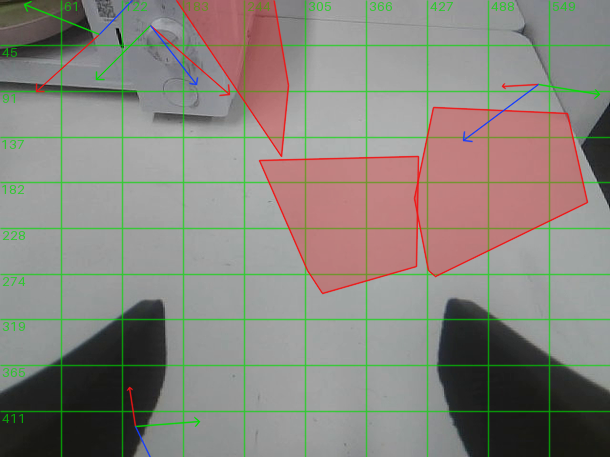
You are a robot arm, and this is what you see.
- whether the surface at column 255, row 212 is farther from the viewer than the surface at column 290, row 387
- Yes.
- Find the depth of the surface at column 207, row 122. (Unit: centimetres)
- About 53.6 cm.
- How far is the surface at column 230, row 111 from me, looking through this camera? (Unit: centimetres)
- About 54.9 cm.
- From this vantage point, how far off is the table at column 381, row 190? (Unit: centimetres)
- About 48.2 cm.
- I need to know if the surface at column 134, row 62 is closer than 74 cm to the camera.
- Yes.
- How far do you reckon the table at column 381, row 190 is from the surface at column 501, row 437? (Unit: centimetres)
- About 39.8 cm.
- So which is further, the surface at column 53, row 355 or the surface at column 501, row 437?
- The surface at column 53, row 355.
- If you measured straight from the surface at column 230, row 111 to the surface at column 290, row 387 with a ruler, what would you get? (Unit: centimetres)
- About 32.2 cm.
